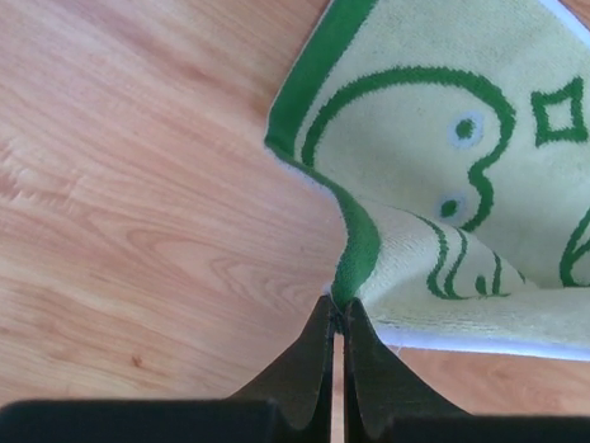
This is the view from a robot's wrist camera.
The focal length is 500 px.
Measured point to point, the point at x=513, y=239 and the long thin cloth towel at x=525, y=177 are forty-two millimetres apart.
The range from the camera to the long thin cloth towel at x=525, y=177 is two hundred sixty-three millimetres.
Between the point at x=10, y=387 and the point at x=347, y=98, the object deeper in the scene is the point at x=10, y=387.
